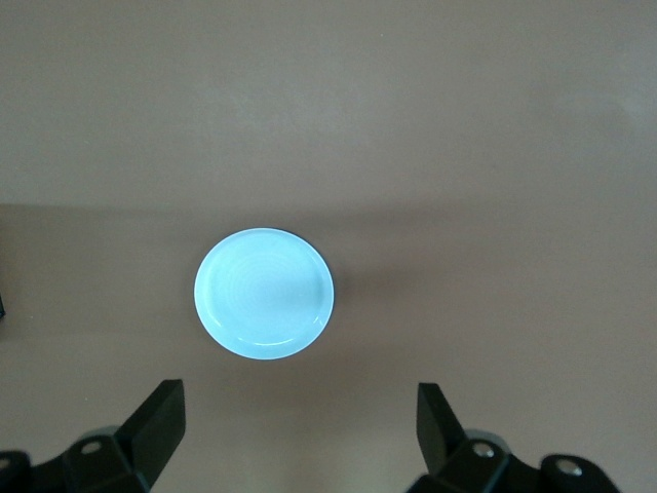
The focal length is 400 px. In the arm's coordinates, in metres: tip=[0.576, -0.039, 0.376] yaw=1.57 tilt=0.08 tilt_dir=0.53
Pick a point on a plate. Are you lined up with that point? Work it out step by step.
Plate: at (263, 287)
Going straight down, the gripper lands at: (308, 239)
Error right in the picture ≈ -0.063 m
Error up in the picture ≈ -0.065 m
Picture right, in the arm's axes = (cos(yaw), sin(yaw)) = (cos(1.57), sin(1.57)) = (0.001, 1.000)
Picture up, in the arm's axes = (-sin(yaw), cos(yaw)) = (-1.000, 0.001)
Move = error right × picture right + error up × picture up = -0.063 × (0.001, 1.000) + (-0.065) × (-1.000, 0.001) = (0.065, -0.063) m
New position = tip + move = (0.576, -0.039) + (0.065, -0.063) = (0.641, -0.102) m
Length of the move = √(0.065² + (-0.063)²) = 0.091 m
Lined up (within 0.02 m)? 0.091 ≥ 0.02, so no
